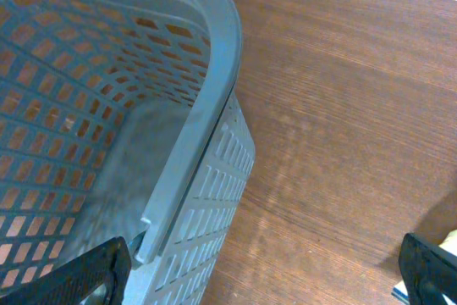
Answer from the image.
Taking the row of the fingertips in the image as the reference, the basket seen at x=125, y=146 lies above it.
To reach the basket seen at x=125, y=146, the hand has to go left.
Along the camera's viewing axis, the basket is 44.1 centimetres out.
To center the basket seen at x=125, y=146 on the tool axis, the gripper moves 22.7 centimetres to the left and 11.3 centimetres down.
